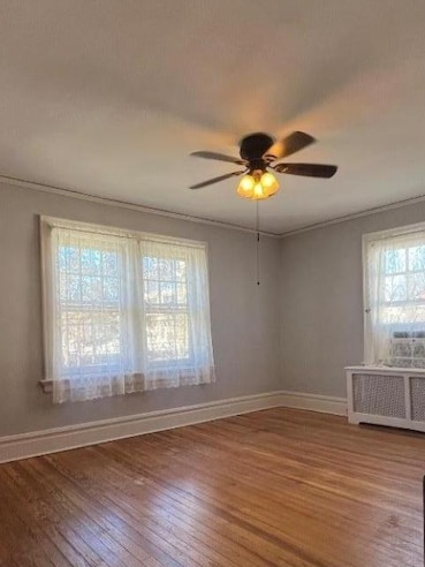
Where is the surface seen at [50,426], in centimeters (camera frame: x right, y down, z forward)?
(-156, 139, 366)

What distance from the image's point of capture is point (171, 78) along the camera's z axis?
7.98ft

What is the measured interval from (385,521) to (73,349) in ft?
9.81

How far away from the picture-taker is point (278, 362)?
19.4 ft

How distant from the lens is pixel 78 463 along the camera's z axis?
3304 mm

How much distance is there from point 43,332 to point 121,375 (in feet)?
2.97

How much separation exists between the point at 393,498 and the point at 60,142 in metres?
3.43

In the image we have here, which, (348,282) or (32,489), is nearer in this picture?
(32,489)

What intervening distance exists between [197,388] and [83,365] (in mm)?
1560

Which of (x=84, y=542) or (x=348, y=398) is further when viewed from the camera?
(x=348, y=398)

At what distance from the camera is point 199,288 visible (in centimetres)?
496

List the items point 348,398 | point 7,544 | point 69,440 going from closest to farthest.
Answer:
point 7,544 → point 69,440 → point 348,398

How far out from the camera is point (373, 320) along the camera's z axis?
4.84 meters

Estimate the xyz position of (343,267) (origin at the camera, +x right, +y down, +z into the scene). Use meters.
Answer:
(1.69, -0.15, 5.33)

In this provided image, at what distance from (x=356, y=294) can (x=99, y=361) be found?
3245mm

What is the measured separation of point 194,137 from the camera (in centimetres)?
312

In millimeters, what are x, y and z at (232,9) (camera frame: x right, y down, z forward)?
(83, -1187, 1971)

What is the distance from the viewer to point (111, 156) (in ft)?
11.2

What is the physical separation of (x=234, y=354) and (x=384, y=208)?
8.38 ft

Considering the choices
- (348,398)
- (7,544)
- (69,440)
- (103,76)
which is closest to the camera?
(7,544)

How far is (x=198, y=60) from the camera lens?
2.29 meters

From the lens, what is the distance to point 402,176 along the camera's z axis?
4.09m

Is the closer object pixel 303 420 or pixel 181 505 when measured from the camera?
pixel 181 505
